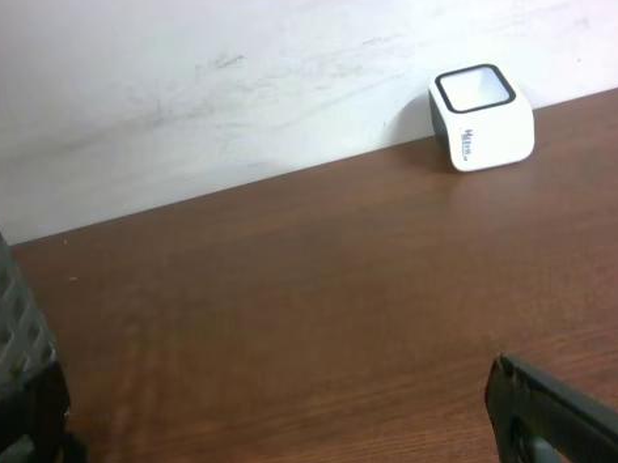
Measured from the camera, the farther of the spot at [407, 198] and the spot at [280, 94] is the spot at [280, 94].
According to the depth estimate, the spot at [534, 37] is 566 mm from the camera.
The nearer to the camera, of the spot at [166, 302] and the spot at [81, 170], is the spot at [166, 302].
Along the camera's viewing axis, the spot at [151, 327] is 391 mm out.
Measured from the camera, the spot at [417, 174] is 531 mm away.
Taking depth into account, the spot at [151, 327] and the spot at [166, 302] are 35 mm apart.
